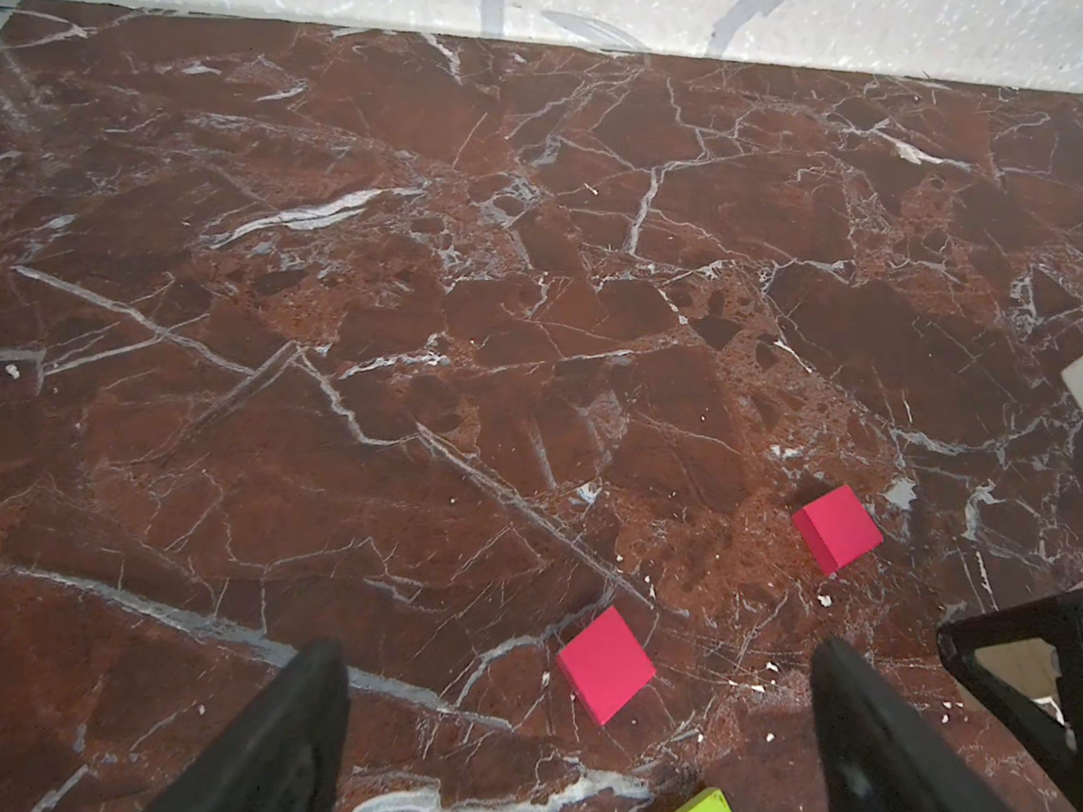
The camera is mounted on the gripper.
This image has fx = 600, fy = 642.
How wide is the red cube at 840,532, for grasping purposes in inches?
About 1.3 inches, judging by the image.

